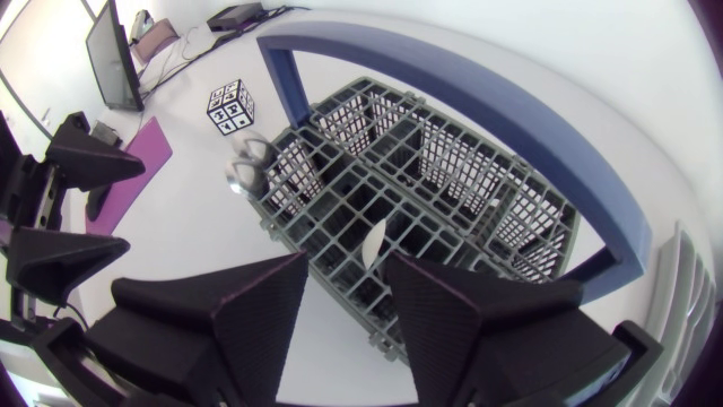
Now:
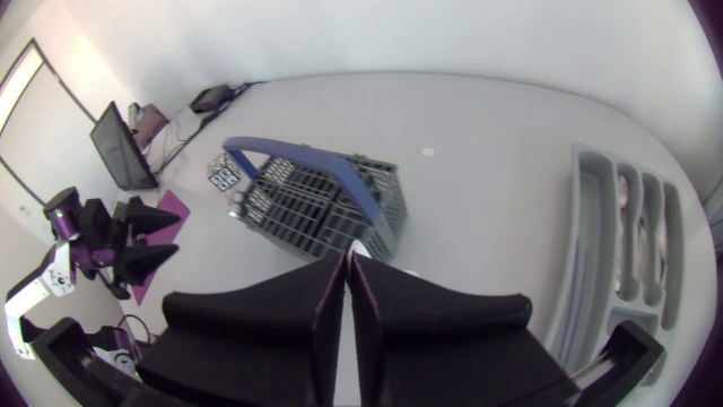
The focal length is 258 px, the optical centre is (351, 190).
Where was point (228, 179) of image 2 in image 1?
[236, 119]
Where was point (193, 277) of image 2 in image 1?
[161, 257]
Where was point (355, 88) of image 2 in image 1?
[442, 45]
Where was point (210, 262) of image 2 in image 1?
[187, 243]
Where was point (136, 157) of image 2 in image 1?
[124, 70]
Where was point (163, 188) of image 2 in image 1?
[148, 113]
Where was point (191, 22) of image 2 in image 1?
out of view
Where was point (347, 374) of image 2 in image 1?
out of view
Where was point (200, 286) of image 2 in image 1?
[168, 275]
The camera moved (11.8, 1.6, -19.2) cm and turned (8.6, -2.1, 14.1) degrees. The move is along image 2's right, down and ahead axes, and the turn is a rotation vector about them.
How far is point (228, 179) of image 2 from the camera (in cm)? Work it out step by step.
Match in image 1: (236, 119)
Lens distortion: too large to triangulate
Depth ≈ 59.1 cm
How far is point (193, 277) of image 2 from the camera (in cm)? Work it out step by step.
Match in image 1: (161, 257)
Lens distortion: too large to triangulate
Depth ≈ 48.8 cm
